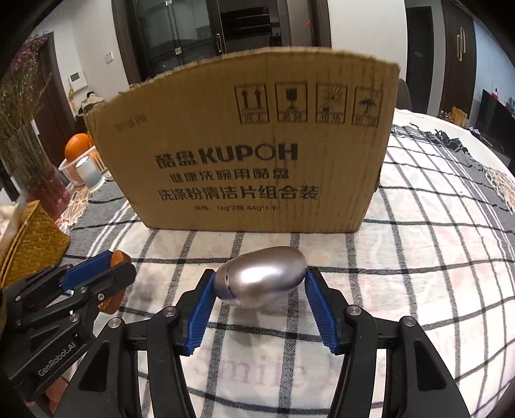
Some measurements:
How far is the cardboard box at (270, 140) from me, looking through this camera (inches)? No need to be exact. 4 inches
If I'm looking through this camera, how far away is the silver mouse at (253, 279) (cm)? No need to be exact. 10 centimeters
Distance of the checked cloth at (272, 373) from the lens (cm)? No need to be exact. 11 centimeters
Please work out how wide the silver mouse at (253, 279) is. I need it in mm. 30 millimeters
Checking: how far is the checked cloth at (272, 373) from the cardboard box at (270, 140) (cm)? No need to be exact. 15 centimeters
